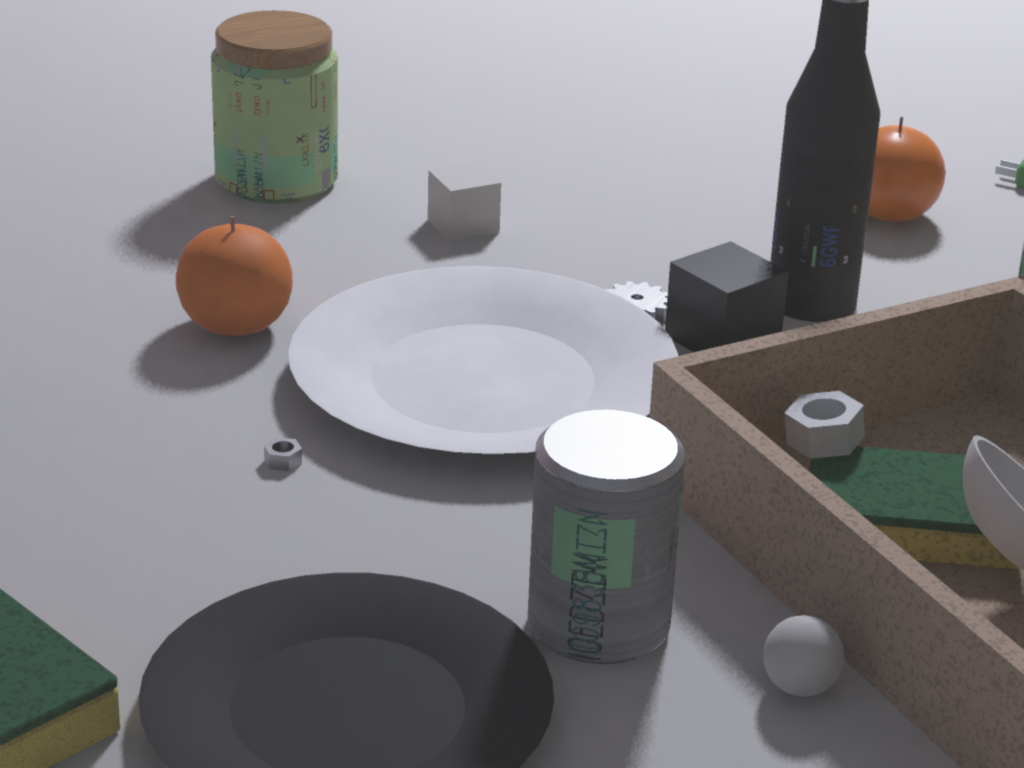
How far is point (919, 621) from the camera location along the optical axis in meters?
1.06

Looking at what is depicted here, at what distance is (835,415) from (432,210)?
406mm

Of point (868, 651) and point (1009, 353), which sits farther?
point (1009, 353)

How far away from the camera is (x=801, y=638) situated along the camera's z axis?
1.08 m

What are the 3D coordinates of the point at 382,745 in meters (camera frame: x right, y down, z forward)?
(-0.061, 0.171, 1.050)

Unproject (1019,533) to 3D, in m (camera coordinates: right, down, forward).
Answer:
(0.255, 0.075, 1.112)

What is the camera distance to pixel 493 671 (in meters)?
1.09

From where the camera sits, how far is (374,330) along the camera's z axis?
1.40m

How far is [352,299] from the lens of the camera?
4.655ft

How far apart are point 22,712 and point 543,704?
0.803 feet

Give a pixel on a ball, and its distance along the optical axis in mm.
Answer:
[803,656], 1077 mm

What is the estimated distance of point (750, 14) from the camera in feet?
6.45

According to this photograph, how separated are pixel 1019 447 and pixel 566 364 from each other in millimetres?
280

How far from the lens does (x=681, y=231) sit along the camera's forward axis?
156.8 centimetres

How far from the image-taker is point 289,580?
114.8cm

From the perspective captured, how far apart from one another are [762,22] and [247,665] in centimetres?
102.8

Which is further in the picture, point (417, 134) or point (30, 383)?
point (417, 134)
